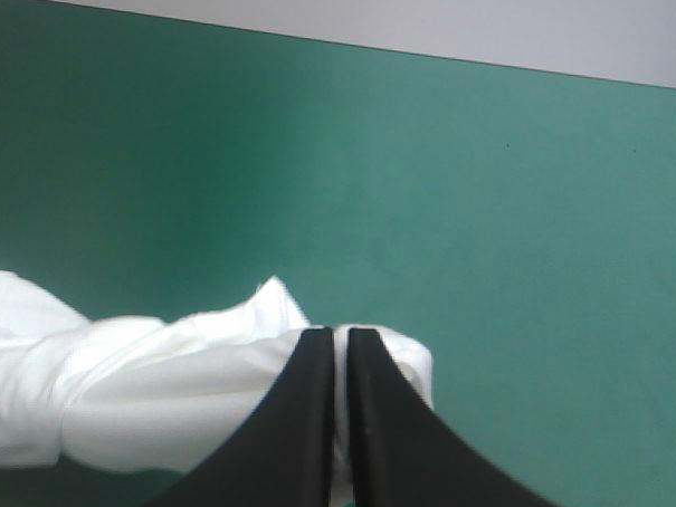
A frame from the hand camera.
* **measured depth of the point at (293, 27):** 0.682 m
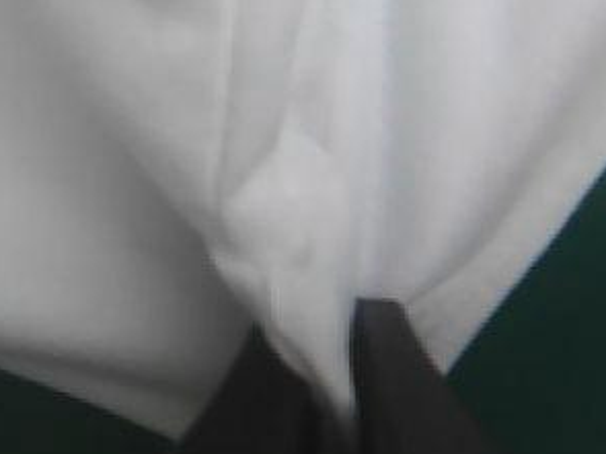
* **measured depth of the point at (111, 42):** 0.121 m
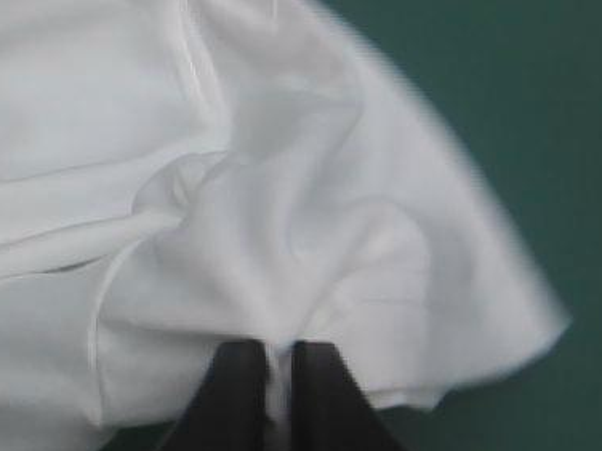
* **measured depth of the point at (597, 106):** 0.276 m
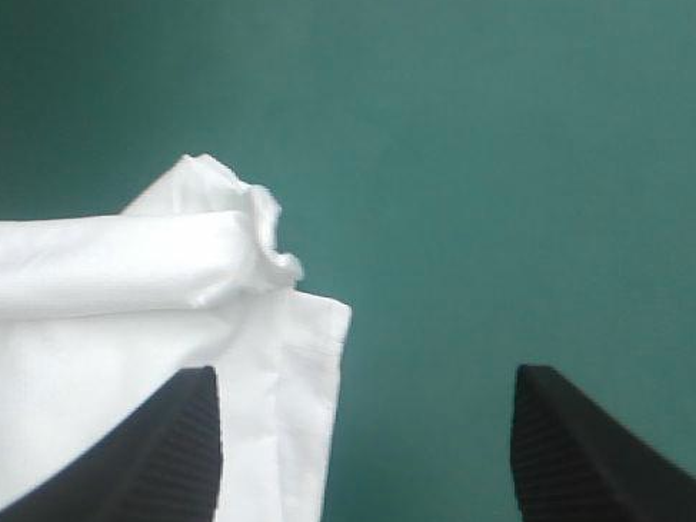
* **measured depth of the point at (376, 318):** 0.323 m
